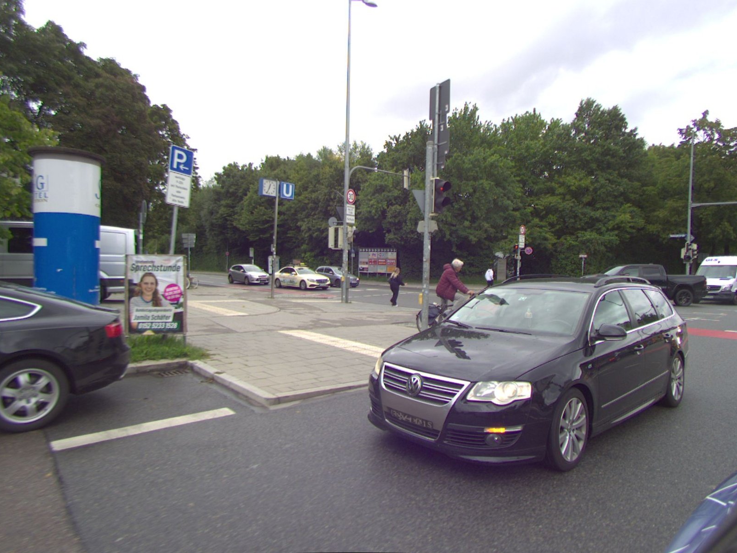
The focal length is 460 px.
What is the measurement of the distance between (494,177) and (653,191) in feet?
46.4

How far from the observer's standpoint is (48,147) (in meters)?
9.90

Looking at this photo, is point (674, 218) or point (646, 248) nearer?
point (674, 218)

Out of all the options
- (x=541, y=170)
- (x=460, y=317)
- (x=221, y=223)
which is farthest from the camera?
(x=221, y=223)

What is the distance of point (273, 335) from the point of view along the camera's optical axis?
955cm

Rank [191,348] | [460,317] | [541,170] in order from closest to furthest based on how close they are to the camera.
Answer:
[460,317], [191,348], [541,170]

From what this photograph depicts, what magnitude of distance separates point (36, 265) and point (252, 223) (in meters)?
45.2

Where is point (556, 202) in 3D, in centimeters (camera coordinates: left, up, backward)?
(-1606, 604, -3958)

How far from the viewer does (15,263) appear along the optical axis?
12.7 m

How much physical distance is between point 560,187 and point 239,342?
38.1 m

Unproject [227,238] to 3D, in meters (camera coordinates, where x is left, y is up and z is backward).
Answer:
(19.11, 4.90, -61.15)

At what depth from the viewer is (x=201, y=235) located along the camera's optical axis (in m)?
70.4

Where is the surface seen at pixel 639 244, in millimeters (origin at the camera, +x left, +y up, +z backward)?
(-27091, 3125, -46748)

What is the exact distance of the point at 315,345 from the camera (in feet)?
28.0

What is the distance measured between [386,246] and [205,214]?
100ft

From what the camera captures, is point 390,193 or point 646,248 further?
point 646,248

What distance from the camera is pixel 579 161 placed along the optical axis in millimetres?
40204

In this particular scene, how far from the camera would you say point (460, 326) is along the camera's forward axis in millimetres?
4671

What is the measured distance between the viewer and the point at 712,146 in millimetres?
35781

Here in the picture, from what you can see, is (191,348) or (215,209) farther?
(215,209)

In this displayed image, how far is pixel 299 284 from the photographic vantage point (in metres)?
28.8

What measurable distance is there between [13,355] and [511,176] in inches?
1556

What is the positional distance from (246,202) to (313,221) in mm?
12513
